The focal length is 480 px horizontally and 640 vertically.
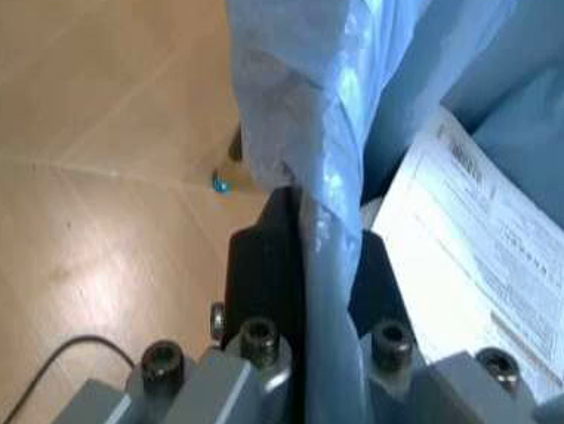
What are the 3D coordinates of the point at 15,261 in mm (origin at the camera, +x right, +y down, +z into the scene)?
(-429, 59, 745)

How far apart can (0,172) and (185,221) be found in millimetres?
308

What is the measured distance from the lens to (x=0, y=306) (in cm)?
72.9

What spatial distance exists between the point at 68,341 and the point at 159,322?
144 millimetres

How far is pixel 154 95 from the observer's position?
0.851 meters

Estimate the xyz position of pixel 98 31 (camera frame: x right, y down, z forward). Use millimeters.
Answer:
(-329, -242, 841)

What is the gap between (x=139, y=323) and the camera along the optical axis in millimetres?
783

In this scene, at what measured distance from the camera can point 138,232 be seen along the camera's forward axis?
806 mm

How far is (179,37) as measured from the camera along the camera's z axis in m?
0.881

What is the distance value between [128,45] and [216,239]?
30.9cm

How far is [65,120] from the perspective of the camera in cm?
80.2

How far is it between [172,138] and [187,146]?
2.8 centimetres

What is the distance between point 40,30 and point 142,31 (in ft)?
0.572

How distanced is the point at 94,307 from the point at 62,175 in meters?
0.175

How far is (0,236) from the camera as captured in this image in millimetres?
745

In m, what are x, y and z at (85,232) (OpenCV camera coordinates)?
(-0.329, 0.025, 0.782)

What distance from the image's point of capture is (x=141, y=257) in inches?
31.54

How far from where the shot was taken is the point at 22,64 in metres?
0.796
